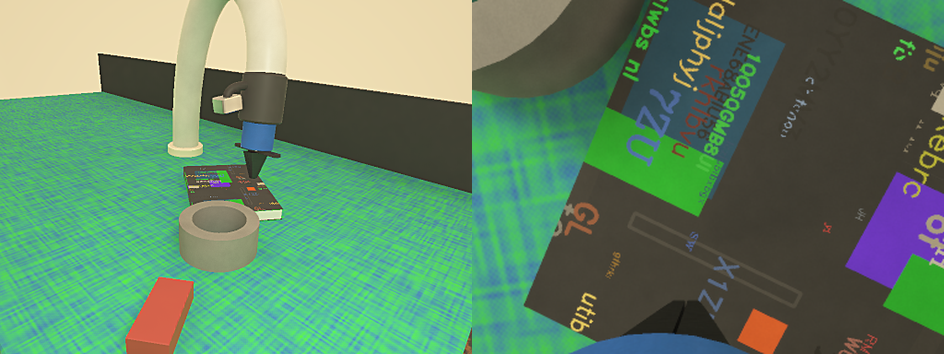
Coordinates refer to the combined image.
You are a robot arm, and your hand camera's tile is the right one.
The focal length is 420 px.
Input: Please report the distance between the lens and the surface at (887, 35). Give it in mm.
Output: Close to 143 millimetres.
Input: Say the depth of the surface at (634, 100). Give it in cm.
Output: Depth: 15.2 centimetres.
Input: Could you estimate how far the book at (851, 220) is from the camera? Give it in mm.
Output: 147 millimetres, roughly.
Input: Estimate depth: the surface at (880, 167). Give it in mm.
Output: I'd estimate 145 millimetres.
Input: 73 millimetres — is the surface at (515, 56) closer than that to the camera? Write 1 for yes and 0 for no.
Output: 0
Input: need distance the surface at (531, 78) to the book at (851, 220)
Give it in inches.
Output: They're about 4.8 inches apart.
